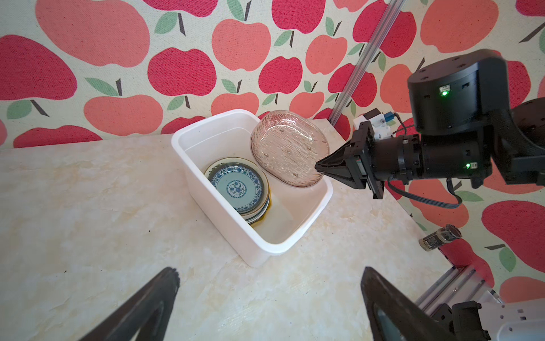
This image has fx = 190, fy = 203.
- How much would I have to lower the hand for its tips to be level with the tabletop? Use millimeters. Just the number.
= 381
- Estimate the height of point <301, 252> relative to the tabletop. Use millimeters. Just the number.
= 0
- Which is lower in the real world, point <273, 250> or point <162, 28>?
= point <273, 250>
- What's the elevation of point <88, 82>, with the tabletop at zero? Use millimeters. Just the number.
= 162
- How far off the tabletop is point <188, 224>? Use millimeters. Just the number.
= 0
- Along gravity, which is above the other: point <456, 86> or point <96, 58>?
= point <456, 86>
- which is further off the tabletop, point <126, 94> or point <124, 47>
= point <124, 47>
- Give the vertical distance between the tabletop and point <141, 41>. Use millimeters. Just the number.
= 258
